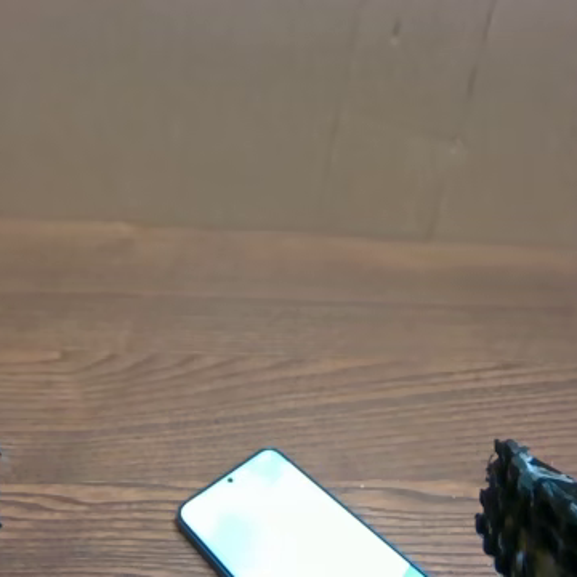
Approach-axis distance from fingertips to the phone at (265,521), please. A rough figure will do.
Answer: 12 cm.
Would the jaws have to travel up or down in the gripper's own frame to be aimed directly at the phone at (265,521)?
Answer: Down.
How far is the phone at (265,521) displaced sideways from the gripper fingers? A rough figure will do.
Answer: 1 cm right.
